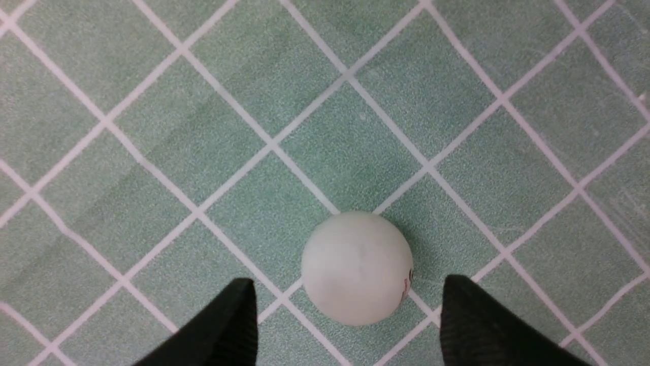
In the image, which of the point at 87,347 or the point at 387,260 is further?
the point at 87,347

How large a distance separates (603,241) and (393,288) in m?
0.100

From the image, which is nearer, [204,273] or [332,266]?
[332,266]

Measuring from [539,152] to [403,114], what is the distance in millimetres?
57

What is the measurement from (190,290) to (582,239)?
0.521ft

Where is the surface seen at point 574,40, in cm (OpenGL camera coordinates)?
(9.3, 5.8, -17.9)

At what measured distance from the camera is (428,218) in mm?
184

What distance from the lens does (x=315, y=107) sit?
17.6 cm

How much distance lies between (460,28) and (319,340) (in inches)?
5.27

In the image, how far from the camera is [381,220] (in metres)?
0.164

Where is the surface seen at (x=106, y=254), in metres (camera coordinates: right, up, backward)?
(-0.087, -0.024, -0.177)

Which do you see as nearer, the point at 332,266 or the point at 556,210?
the point at 332,266

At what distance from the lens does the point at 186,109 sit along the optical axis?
0.564 feet

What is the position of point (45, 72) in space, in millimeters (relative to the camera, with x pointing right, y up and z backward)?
(-105, 43, -167)

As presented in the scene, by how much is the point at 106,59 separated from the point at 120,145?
0.102 ft

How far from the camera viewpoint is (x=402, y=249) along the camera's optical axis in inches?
6.06

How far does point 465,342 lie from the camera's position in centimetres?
10.0

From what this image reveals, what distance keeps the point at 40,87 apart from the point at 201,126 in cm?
5.9

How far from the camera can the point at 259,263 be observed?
181 millimetres

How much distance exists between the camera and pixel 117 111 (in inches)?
6.74

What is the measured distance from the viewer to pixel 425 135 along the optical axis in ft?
0.587
